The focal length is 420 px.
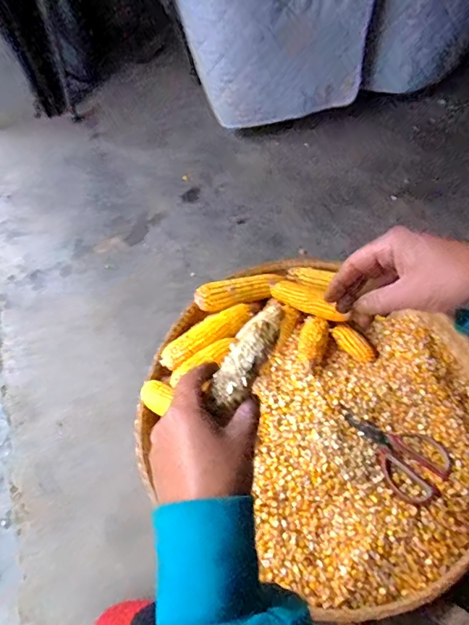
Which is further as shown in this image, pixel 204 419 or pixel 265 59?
pixel 265 59

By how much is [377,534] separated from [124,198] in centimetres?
90.3

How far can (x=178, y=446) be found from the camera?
272mm

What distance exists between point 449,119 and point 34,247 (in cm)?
109.1

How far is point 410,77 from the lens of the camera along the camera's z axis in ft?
3.649

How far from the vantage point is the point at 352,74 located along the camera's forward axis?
106.5 centimetres

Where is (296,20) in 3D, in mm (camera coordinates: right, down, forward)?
(133, -628, 912)

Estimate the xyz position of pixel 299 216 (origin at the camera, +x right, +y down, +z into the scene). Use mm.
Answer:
(152, -225, 994)

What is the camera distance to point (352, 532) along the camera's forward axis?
0.605 m

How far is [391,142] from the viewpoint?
3.982ft

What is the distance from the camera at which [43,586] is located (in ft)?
2.179

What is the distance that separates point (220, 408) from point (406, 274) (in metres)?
0.173

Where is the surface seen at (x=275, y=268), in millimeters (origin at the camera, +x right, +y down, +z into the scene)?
(85, -91, 880)

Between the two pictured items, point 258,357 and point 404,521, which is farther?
point 404,521

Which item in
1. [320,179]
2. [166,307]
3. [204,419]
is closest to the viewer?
[204,419]

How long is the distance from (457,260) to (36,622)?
75.7 cm

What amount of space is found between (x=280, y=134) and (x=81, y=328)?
749 mm

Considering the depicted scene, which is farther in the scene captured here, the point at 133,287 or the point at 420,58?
the point at 420,58

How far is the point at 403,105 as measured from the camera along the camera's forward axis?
1.167m

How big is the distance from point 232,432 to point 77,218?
2.960 feet

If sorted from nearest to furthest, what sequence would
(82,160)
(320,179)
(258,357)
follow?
(258,357), (320,179), (82,160)

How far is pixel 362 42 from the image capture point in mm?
1008

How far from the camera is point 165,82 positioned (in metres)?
1.278
